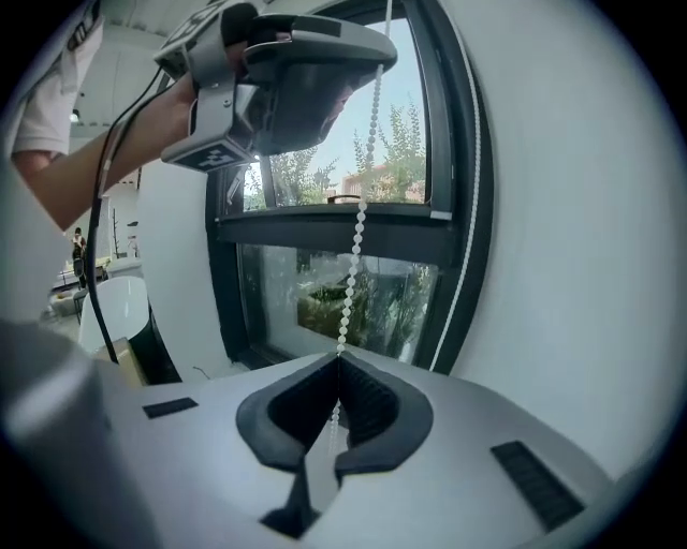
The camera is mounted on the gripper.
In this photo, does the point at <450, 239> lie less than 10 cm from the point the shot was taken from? no
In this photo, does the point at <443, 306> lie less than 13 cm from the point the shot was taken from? no
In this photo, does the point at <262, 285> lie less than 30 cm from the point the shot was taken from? no
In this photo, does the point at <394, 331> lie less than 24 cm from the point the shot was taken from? no
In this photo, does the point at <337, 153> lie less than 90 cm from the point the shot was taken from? yes
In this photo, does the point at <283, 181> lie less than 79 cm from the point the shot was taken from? yes
